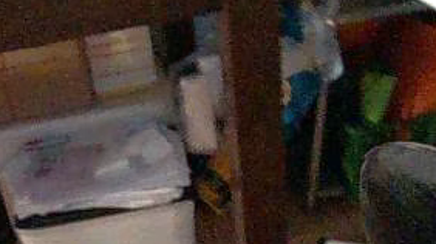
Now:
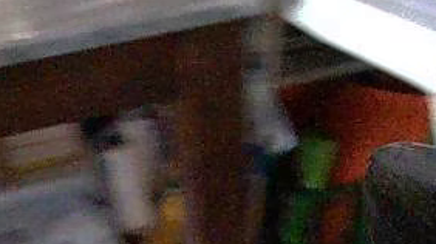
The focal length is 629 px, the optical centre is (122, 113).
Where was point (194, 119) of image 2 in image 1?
[229, 29]
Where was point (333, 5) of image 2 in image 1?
out of view
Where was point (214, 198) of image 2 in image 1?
[249, 100]
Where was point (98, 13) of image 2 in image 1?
out of view
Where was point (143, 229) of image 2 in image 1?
[210, 151]
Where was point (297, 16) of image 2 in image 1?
out of view
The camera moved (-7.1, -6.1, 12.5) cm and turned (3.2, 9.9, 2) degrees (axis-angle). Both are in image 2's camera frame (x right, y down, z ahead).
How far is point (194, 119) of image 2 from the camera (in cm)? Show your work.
Match in image 1: (229, 29)
Lens distortion: small
Corrected for the turn = (229, 29) rotated by (-3.2, -9.9, -2) degrees = (117, 64)
Parallax in x = 117 - 194 = -77 px
Pixels from centre = 117 - 122 = -5 px
Depth = (focal length · move right - pixels from centre · move ahead) / parallax = (629 · (-7.1) - (-5) · 12.5) / (-77) = (-4465.9 - (-62.5)) / (-77) = -4403.4 / (-77) = 57.2 cm
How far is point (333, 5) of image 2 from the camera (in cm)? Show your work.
Match in image 1: out of view, so can't triangulate
Estimated depth ≈ 51.9 cm
